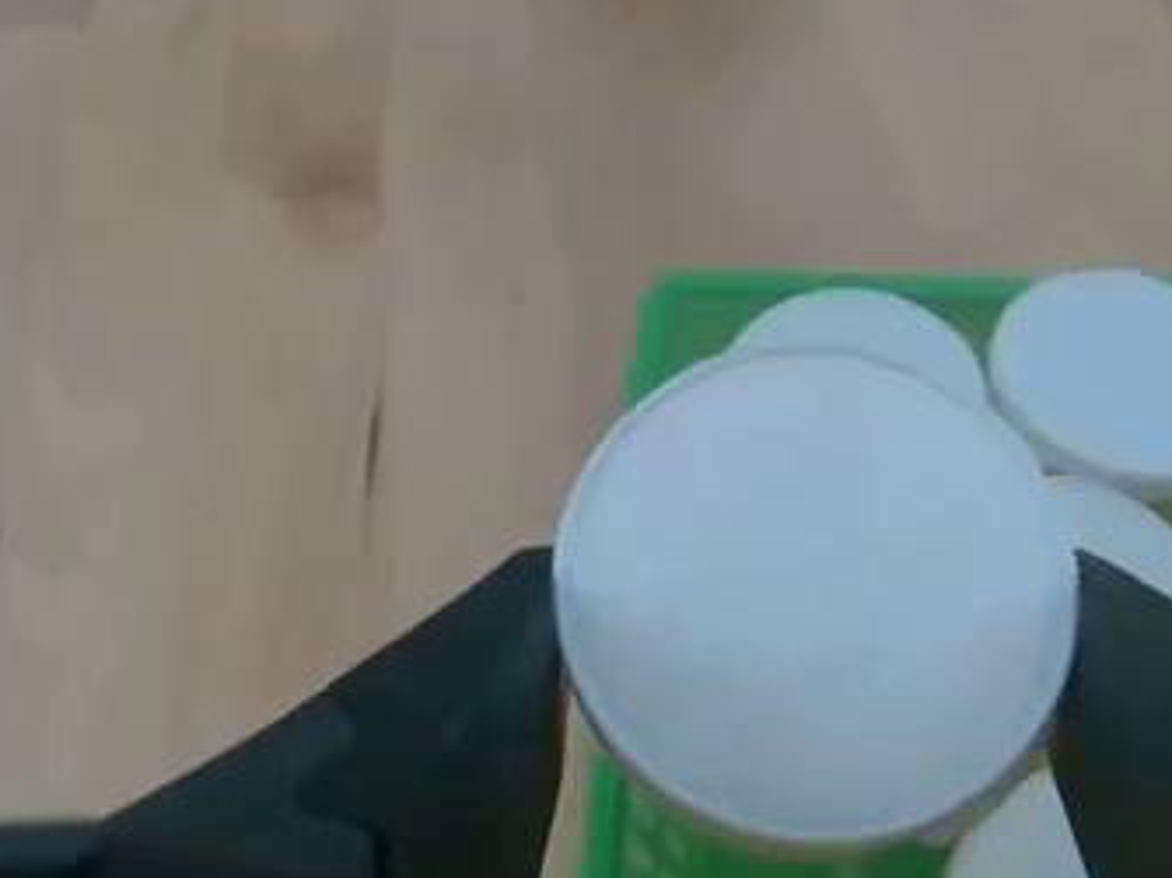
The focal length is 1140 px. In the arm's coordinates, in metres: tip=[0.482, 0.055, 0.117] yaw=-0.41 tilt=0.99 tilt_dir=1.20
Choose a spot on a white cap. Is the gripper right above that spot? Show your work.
White cap: pixel (813, 575)
Going straight down, the gripper lands at: (798, 620)
Offset right in the image ≈ 0.001 m
Offset up in the image ≈ -0.002 m
Image right, in the arm's axes = (cos(yaw), sin(yaw)) = (cos(-0.41), sin(-0.41)) = (0.917, -0.399)
Image up, in the arm's axes = (-sin(yaw), cos(yaw)) = (0.399, 0.917)
Move = offset right · image right + offset up · image up = 0.001 · (0.917, -0.399) + (-0.002) · (0.399, 0.917) = (0.000, -0.002) m
New position = tip + move = (0.482, 0.055) + (0.000, -0.002) = (0.482, 0.053) m
Distance to move = √(0.000² + (-0.002)²) = 0.002 m
Lined up (within 0.02 m)? 0.002 < 0.02, so yes
